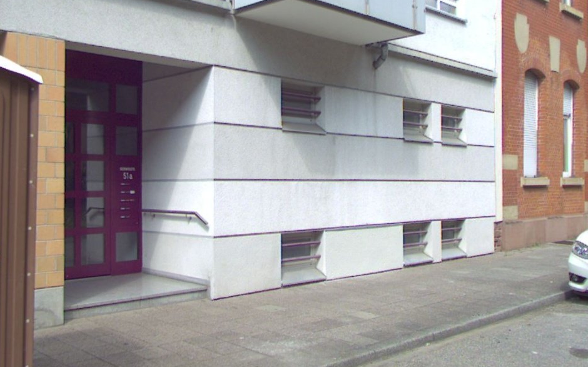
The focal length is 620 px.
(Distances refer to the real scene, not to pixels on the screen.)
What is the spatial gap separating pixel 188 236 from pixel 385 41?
4430 millimetres

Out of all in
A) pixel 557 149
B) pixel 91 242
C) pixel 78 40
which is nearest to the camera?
pixel 78 40

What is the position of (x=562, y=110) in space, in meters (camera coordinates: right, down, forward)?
(6.35, -1.68, 15.69)

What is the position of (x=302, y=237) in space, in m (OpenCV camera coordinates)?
(0.10, 0.76, 9.04)

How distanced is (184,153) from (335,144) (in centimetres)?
244

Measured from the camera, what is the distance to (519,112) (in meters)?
14.0

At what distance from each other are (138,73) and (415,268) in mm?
5443

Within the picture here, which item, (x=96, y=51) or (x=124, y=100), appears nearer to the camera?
(x=96, y=51)

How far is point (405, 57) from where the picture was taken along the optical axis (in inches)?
423

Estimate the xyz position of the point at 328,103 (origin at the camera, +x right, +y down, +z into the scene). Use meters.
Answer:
(0.48, -1.14, 9.25)

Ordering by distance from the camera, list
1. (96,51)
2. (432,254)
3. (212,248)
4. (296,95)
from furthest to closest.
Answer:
(432,254) > (296,95) > (212,248) > (96,51)

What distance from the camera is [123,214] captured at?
331 inches

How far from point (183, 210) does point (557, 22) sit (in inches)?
447

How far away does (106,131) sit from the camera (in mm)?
8201

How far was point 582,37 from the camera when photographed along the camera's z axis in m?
16.7

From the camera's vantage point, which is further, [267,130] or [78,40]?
[267,130]

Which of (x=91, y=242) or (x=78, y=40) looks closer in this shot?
(x=78, y=40)

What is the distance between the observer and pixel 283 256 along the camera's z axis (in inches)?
337

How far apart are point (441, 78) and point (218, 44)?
5.37 m

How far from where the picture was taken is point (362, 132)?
32.3ft

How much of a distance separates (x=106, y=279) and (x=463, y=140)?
24.2 feet

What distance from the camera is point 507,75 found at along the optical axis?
13532 mm

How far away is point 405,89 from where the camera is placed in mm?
10743
